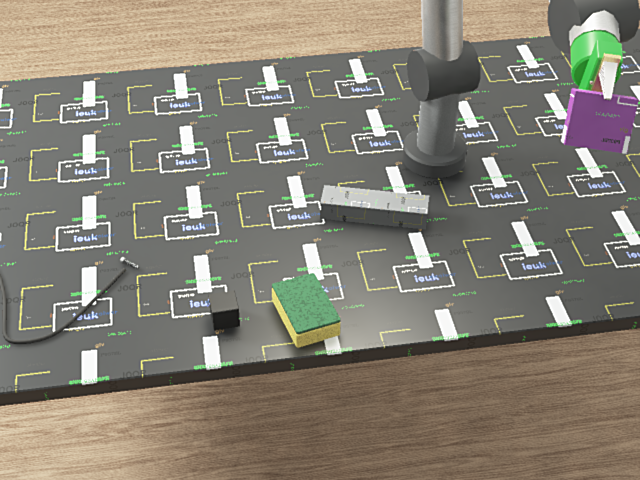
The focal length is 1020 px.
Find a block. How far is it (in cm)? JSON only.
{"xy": [224, 310], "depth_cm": 151.5}
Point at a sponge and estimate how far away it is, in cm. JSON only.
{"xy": [306, 309], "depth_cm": 152.4}
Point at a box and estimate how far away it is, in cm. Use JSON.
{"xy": [374, 207], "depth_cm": 169.6}
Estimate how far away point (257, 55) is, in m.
3.243
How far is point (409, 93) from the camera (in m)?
2.005
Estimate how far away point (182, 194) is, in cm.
177.3
